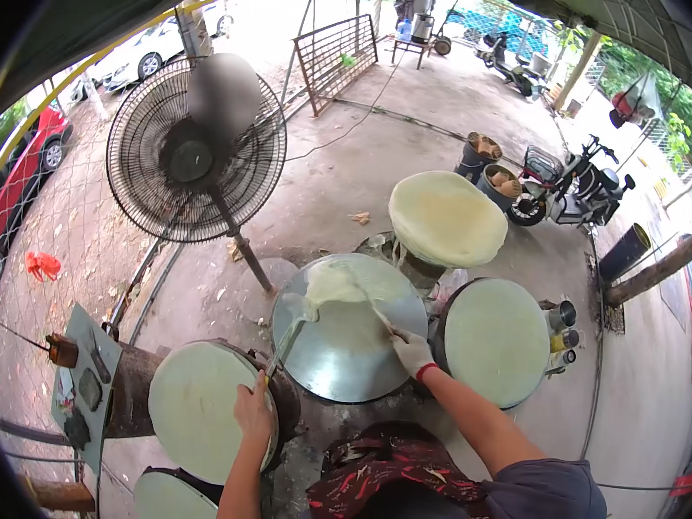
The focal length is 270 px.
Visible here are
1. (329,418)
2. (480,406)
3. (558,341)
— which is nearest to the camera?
(480,406)

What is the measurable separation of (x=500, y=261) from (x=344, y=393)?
169.3 cm

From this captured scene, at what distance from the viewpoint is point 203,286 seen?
150.4 centimetres

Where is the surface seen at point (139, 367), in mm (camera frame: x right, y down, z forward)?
(-676, 341, 612)

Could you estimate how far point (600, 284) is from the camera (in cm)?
173.2

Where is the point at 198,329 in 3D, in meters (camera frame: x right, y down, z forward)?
(-0.888, 0.412, 1.372)

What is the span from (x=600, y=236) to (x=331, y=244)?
3.078 meters

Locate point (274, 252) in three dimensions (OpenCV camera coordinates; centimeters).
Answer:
(-45.5, -4.4, 165.0)

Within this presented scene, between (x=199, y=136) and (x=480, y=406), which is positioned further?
(x=199, y=136)

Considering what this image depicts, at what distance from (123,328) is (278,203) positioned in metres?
1.521

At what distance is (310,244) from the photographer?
1.673 metres

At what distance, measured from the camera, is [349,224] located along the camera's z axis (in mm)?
1760

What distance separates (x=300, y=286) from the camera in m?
0.697

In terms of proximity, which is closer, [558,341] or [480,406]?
[480,406]

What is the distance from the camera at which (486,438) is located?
30.9cm

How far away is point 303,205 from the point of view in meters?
1.847

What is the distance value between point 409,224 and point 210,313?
4.223ft

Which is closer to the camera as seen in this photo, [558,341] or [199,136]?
[199,136]

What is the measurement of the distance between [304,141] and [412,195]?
1.852 meters

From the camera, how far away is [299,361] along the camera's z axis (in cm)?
60.6

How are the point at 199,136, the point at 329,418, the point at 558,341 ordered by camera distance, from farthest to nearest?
the point at 329,418, the point at 558,341, the point at 199,136

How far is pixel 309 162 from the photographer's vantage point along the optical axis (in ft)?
6.819

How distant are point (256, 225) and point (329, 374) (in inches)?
55.51
